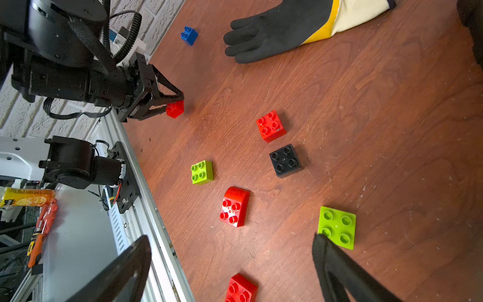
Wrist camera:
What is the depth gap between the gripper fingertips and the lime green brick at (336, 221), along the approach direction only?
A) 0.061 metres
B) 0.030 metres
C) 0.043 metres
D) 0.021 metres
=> A) 0.061 metres
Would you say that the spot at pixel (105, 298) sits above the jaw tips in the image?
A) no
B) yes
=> A) no
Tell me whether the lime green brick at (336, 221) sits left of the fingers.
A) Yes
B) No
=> B) No
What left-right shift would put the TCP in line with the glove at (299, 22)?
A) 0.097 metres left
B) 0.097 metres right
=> B) 0.097 metres right
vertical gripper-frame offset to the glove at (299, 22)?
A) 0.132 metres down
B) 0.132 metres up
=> B) 0.132 metres up
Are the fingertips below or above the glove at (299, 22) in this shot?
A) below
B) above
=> A) below
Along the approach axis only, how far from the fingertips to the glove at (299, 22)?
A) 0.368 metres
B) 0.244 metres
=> B) 0.244 metres
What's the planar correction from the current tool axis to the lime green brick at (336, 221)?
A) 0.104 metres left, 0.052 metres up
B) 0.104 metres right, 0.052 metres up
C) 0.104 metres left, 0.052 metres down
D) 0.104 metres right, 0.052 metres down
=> D) 0.104 metres right, 0.052 metres down
